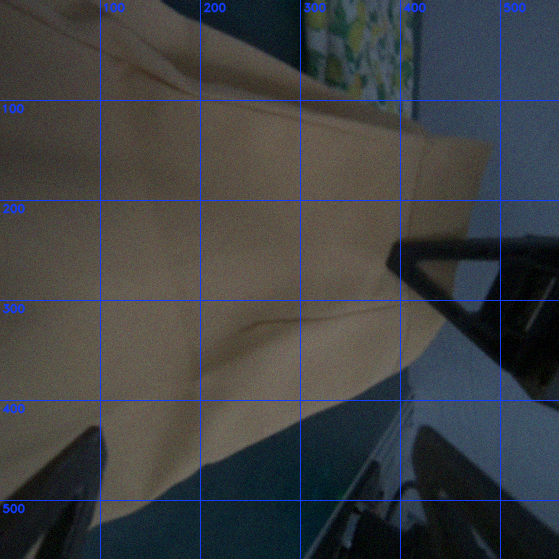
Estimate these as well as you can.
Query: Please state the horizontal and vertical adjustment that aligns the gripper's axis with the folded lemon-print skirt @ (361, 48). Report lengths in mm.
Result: 88 millimetres to the right and 124 millimetres up.
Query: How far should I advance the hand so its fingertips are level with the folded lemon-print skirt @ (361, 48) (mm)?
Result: 237 millimetres.
